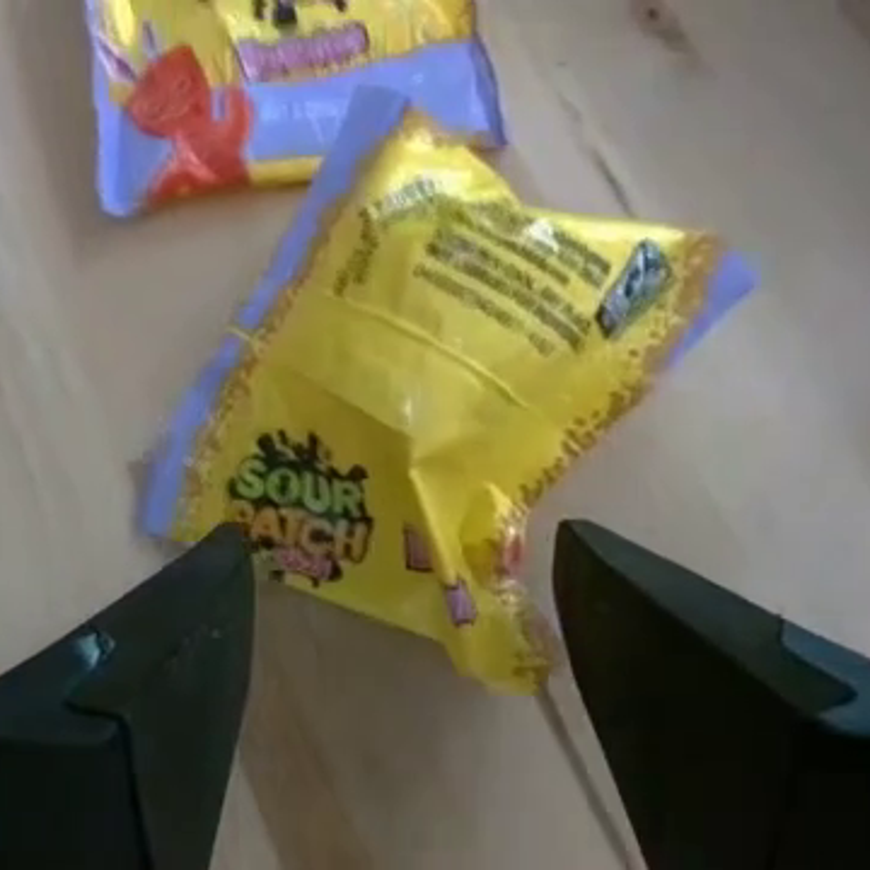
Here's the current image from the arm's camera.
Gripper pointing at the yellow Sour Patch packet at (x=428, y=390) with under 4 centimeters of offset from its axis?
yes
